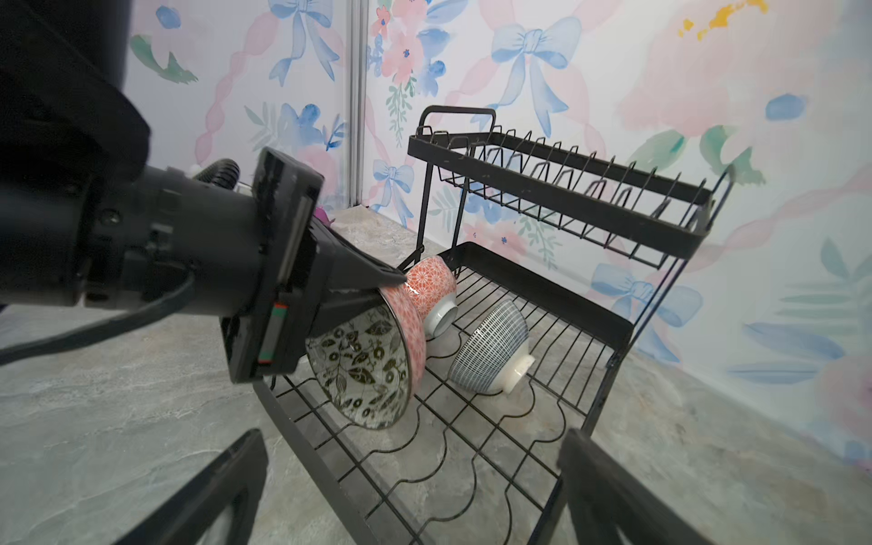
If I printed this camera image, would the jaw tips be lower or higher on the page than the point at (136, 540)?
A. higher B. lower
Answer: A.
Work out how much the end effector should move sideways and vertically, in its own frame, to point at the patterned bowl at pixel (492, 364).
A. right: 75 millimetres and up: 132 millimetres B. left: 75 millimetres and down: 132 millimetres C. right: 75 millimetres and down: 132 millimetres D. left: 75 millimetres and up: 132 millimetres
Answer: C.
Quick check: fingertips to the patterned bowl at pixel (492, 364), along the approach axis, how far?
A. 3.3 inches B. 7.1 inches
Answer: B.
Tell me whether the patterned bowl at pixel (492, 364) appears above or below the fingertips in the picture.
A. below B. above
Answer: B.
